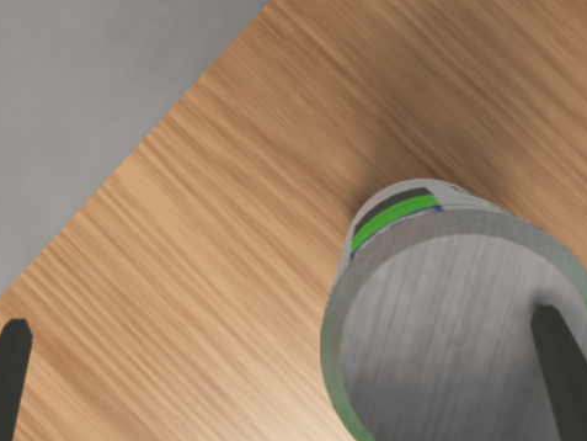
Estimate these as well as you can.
**Question:** What depth does the camera see the can near (451, 319) at? In centimeters, please.
**Answer:** Around 13.9 cm.

**Question:** What depth does the camera see point (37, 282) at? In centimeters, please.
**Answer:** Around 28.8 cm.

**Question:** What depth does the camera see point (123, 65) at? In centimeters, please.
**Answer:** Around 27.7 cm.

**Question:** What depth does the camera see point (60, 412) at? In centimeters, please.
**Answer:** Around 29.2 cm.

**Question:** What depth does the camera see point (25, 68) at? In centimeters, please.
**Answer:** Around 28.1 cm.

